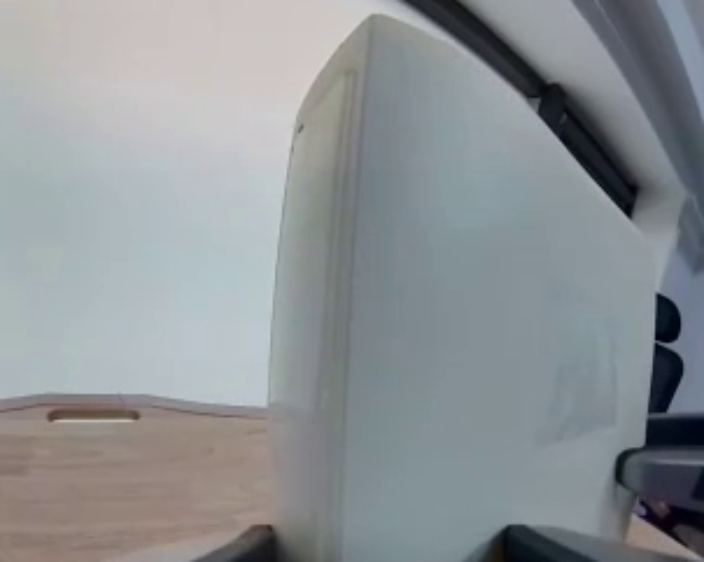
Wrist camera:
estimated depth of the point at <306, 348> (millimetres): 70
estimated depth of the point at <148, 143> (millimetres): 710
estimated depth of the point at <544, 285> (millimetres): 96
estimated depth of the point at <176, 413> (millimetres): 459
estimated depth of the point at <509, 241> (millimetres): 90
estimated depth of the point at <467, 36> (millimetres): 975
